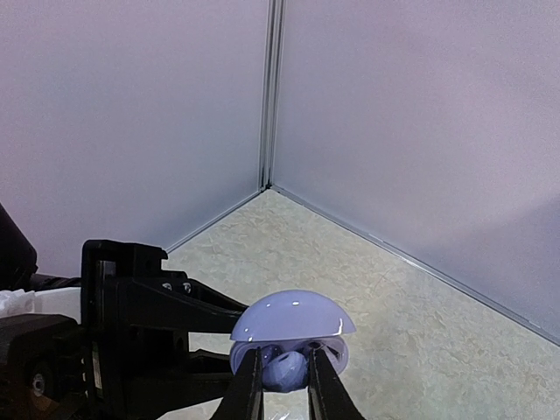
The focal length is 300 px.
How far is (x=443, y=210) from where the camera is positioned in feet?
2.040

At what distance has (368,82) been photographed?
0.602 meters

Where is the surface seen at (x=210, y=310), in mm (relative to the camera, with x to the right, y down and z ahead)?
(-30, 43, 120)

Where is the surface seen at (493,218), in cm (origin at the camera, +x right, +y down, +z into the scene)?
(46.9, 2.1, 54.4)

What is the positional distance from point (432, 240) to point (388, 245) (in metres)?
0.121

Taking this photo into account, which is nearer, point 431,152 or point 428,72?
point 428,72

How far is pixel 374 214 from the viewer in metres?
0.753

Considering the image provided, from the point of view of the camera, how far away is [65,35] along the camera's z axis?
323 millimetres

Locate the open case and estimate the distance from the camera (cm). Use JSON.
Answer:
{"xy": [292, 316], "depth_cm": 9.7}

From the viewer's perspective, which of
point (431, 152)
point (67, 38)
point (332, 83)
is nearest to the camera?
point (67, 38)

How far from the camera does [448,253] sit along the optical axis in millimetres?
657

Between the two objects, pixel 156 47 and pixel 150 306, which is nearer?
pixel 150 306

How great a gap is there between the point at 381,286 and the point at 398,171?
27.0 cm

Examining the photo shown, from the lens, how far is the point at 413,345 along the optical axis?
1.714 feet

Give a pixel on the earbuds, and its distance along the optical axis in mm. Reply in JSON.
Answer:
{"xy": [290, 371], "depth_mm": 85}

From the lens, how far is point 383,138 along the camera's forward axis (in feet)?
2.112

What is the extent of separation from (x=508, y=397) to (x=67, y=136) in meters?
0.978

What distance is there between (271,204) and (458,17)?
2.196 feet

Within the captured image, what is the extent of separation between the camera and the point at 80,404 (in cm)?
7.4
